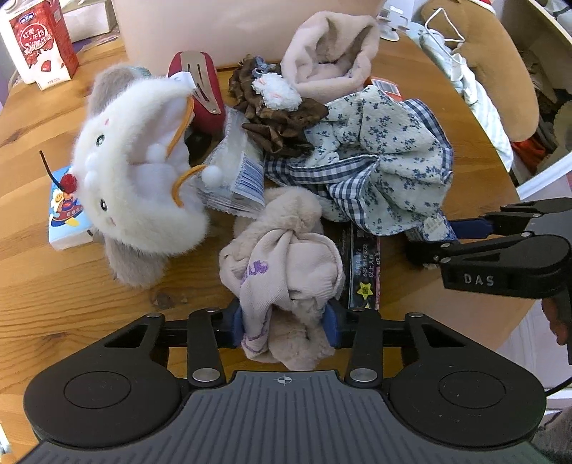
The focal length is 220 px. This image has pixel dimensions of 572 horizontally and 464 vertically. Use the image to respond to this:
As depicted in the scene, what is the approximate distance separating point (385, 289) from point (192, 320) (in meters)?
0.15

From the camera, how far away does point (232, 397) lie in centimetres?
4.6

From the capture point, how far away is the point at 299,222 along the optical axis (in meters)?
0.12

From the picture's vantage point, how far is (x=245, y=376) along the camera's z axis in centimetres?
5.5

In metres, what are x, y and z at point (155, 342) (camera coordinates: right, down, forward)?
(-0.049, 0.038, 0.065)

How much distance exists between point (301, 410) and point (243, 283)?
0.07 meters

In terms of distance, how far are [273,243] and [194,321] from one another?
0.181 feet

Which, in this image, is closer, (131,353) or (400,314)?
(131,353)

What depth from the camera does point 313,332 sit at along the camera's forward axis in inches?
4.54

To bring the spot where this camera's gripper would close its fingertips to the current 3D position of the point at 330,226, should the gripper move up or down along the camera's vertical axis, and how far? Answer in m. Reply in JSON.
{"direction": "up", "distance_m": 0.044}

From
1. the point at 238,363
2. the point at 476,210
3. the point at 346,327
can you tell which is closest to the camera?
the point at 346,327

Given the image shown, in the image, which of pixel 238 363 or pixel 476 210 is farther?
pixel 476 210

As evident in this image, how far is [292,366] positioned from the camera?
114 millimetres

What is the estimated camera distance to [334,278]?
11.3 centimetres

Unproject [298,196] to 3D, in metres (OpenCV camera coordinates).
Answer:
(0.006, -0.024, 0.126)

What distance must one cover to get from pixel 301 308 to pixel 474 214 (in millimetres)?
250

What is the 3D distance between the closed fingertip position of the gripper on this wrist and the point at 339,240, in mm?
59

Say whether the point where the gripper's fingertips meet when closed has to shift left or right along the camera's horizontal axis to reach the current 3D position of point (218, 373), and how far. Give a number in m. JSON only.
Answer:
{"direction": "left", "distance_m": 0.020}

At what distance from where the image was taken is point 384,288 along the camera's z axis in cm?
16.6

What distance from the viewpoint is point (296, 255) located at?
0.370 ft

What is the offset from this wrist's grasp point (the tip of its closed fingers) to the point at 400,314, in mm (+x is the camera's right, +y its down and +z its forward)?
(95, 29, 31)

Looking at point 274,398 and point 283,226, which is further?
point 283,226

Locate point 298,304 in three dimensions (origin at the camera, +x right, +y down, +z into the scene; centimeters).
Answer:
(0.6, 3.4, 11.0)

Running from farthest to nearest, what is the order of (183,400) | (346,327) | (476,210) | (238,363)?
(476,210) > (238,363) > (346,327) > (183,400)

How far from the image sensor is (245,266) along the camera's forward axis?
0.12 m

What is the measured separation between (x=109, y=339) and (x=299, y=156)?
0.493ft

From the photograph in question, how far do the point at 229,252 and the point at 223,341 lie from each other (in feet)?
0.18
